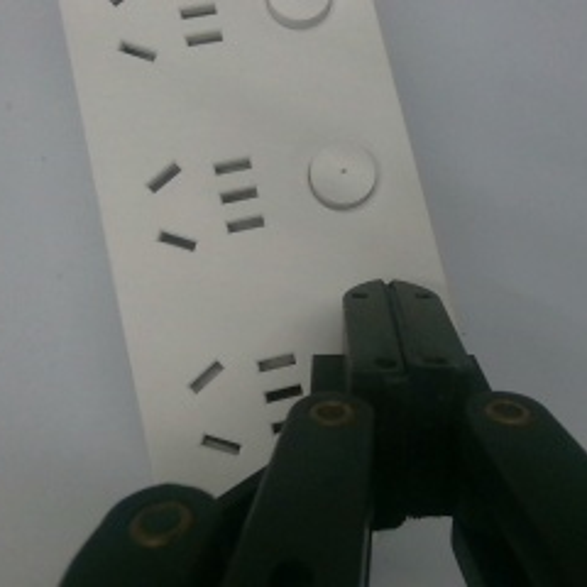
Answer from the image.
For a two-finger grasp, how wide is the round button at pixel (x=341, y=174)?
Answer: 1.4 cm
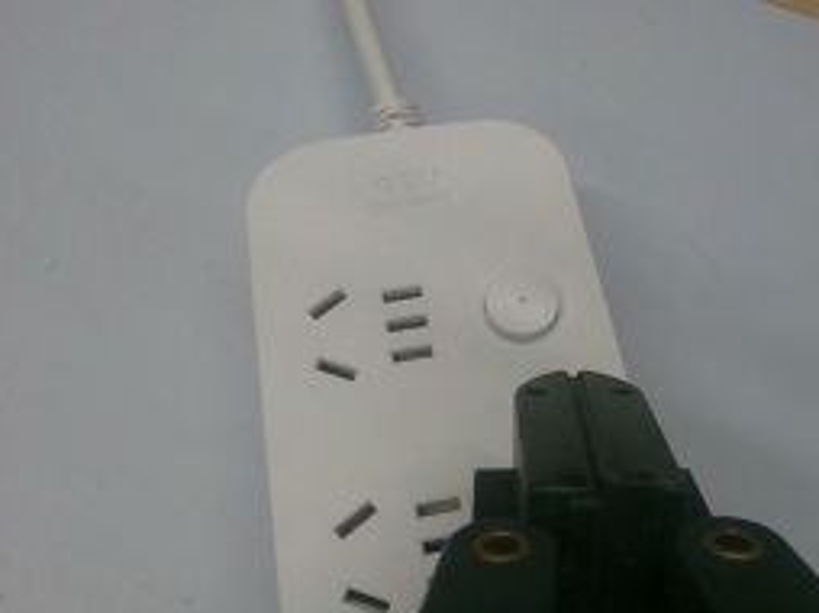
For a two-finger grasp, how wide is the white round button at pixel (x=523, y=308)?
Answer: 1.3 cm
